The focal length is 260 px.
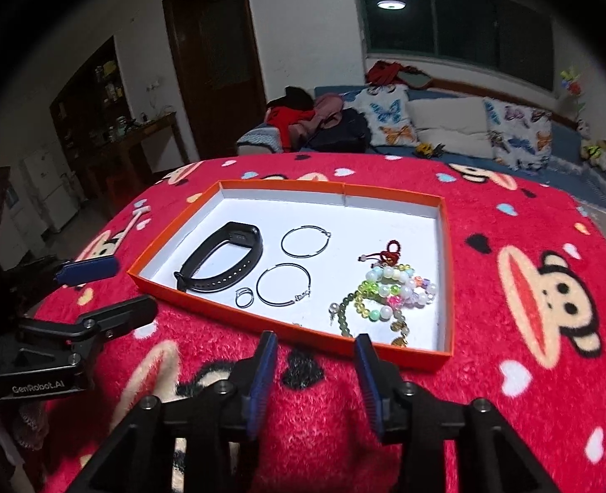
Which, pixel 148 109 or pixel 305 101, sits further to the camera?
pixel 148 109

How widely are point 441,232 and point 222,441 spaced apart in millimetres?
249

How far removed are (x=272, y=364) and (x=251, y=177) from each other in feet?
1.247

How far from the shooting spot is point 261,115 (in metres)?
2.061

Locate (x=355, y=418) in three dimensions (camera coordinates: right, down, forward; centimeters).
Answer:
(3.2, 10.7, 13.1)

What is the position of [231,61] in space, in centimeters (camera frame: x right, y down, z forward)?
(-67.0, -171.9, 183.7)

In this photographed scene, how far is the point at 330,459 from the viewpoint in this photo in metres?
0.111

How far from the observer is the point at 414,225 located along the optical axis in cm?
26.5

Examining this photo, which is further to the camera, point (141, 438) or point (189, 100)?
point (189, 100)

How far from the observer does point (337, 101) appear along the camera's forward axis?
143.1cm

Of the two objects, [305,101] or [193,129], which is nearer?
[305,101]

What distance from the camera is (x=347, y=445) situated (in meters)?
0.117

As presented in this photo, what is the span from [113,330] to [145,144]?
10.223ft

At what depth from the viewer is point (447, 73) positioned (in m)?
1.644

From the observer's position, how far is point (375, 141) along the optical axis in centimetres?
141.4

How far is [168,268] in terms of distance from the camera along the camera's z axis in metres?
0.267

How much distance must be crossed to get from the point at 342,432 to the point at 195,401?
105 millimetres

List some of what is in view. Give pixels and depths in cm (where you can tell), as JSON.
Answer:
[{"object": "black watch band", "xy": [223, 264]}, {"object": "orange tray", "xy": [446, 275], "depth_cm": 18.3}, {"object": "small ring", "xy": [243, 297]}, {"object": "red monkey-print blanket", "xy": [541, 316]}, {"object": "red charm", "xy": [386, 253], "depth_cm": 22.0}]
